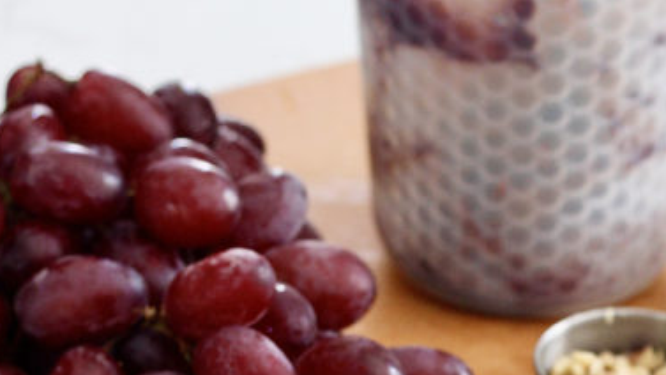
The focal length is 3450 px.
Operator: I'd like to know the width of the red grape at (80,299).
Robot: 2.1 centimetres.
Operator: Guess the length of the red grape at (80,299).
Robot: 3.1 centimetres.
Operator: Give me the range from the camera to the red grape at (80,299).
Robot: 82.1 centimetres.
